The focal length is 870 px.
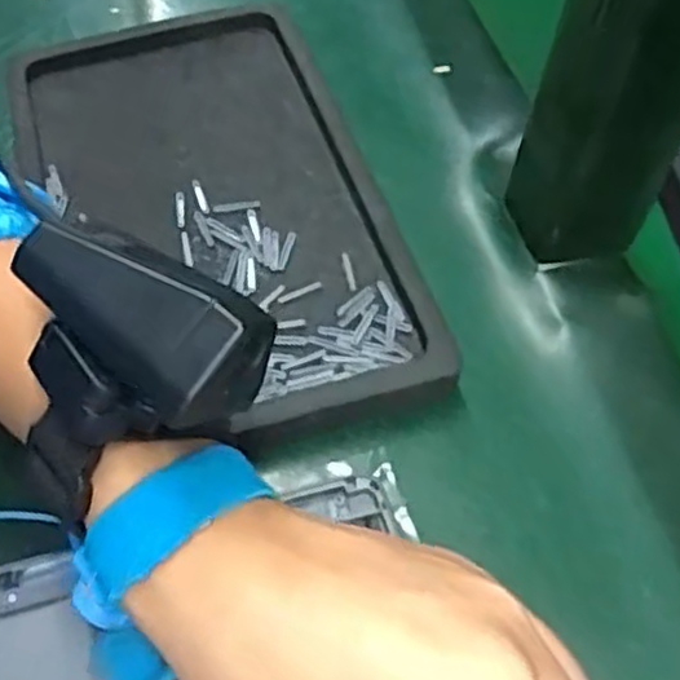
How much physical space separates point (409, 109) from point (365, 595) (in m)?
0.31

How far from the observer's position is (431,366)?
341mm

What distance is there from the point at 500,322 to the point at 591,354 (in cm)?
3.7

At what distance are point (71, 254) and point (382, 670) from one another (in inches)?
4.81

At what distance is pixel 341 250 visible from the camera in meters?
0.38

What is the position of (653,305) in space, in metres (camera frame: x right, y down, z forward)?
(0.128, -0.017, 0.378)

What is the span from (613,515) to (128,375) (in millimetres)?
203

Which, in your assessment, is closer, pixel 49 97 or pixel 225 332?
pixel 225 332

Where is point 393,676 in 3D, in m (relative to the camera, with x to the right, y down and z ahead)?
(0.010, 0.071, 0.203)

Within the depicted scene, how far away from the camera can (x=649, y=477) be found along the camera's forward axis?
0.35 metres

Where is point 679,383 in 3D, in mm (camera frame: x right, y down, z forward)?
(132, 15, 368)

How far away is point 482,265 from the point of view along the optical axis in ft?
1.30

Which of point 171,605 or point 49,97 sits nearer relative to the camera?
point 171,605

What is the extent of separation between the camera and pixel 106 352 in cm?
21.2

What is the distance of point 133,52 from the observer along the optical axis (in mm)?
445

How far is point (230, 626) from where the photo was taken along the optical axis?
21.1 cm

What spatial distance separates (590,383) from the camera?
36.3cm

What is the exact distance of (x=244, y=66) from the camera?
0.45m

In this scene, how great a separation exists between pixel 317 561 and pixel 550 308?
19.0 centimetres

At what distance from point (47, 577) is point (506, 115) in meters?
0.31
